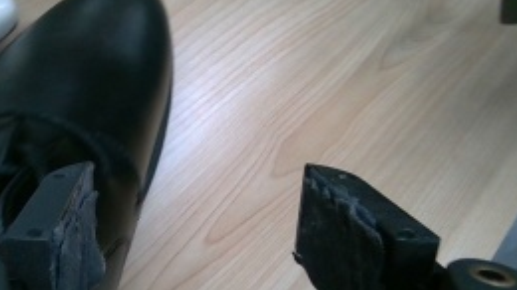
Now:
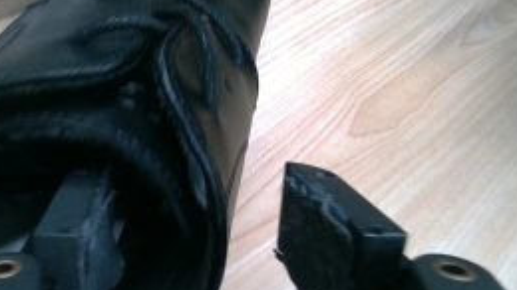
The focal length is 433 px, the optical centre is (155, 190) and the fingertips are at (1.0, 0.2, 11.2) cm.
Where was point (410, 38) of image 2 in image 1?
[328, 71]
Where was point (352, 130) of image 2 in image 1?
[275, 170]
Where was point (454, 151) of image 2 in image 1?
[377, 176]
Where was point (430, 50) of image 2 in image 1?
[348, 80]
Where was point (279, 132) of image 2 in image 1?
[201, 184]
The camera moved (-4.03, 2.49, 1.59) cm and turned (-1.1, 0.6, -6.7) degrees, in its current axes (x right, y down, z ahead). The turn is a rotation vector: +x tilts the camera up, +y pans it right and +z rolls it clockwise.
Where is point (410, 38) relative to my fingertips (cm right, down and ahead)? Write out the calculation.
In image 1: (328, 71)
Lens distortion: small
Without the rotation = (328, 71) rotated by (1.1, -0.6, 6.7) degrees = (337, 83)
Parallax in x = 337 - 410 = -73 px
Pixels from centre = 337 - 155 = 182 px
Depth = (focal length × move right - pixels from centre × move ahead) / parallax = (433 × (-4.03) - 182 × 1.59) / (-73) = (-1744.99 - 289.38) / (-73) = -2034.37 / (-73) = 27.9 cm
Right of the camera ≈ 16.7 cm
Down from the camera ≈ -9.9 cm
From the fingertips = (right, down, depth) - fingertips = (16.7, -9.9, 27.9) - (1.0, 0.2, 11.2) = (15.7, -10.1, 16.7) cm
Between the fingers? no
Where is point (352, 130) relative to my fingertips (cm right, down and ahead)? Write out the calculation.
In image 1: (275, 170)
Lens distortion: small
Without the rotation = (275, 170) rotated by (1.1, -0.6, 6.7) degrees = (272, 176)
Parallax in x = 272 - 352 = -80 px
Pixels from centre = 272 - 155 = 117 px
Depth = (focal length × move right - pixels from centre × move ahead) / parallax = (433 × (-4.03) - 117 × 1.59) / (-80) = (-1744.99 - 186.03) / (-80) = -1931.02 / (-80) = 24.1 cm
Right of the camera = (x - centre x) × depth / focal length = (352 - 155) × 24.1 / 433 = 11.0 cm
Down from the camera = (y - centre y) × depth / focal length = (130 - 190) × 24.1 / 433 = -3.3 cm
From the fingertips = (right, down, depth) - fingertips = (11.0, -3.3, 24.1) - (1.0, 0.2, 11.2) = (10.0, -3.5, 12.9) cm
Between the fingers? no
